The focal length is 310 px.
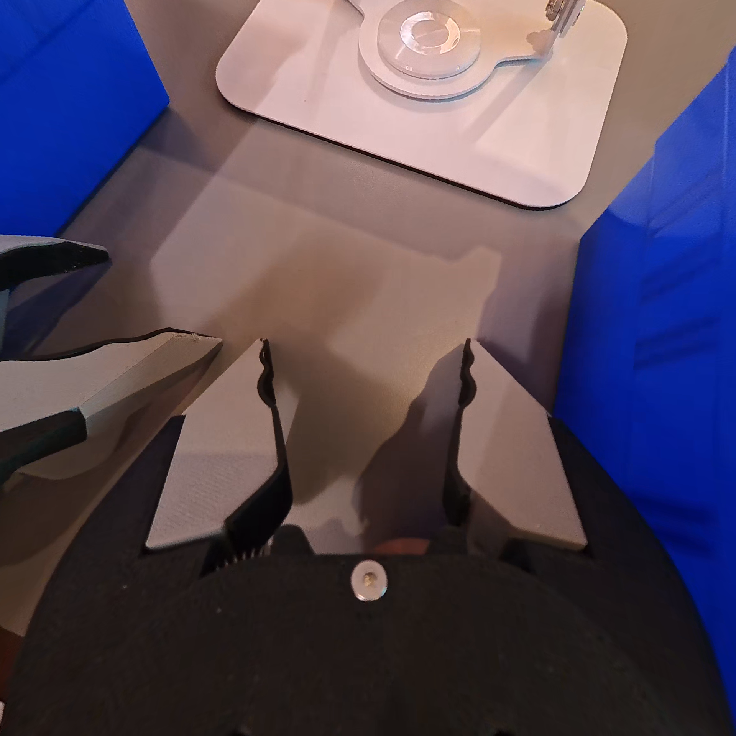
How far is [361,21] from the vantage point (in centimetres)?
19.6

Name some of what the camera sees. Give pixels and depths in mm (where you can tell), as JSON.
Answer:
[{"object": "clear round disc", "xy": [428, 38]}, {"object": "grey table", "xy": [339, 247], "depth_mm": 164}]

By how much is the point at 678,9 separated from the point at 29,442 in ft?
1.35

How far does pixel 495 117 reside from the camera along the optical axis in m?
0.18

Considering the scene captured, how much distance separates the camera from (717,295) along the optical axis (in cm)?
7.5

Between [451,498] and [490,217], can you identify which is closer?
[451,498]

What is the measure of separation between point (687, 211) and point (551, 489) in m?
0.09

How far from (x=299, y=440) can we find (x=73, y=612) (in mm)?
94

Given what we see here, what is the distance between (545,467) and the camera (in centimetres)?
7.3

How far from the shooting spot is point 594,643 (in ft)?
0.14

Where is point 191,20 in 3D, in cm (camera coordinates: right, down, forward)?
(-11.4, -22.4, 19.9)

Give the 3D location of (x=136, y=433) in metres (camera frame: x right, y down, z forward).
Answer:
(-0.106, 0.030, 0.141)

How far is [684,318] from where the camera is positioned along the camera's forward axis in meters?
0.08

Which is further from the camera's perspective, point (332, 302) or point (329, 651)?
point (332, 302)

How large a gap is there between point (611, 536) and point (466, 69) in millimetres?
243

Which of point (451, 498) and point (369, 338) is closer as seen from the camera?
point (451, 498)

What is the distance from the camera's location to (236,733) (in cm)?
3.6

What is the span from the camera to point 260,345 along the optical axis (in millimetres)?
124
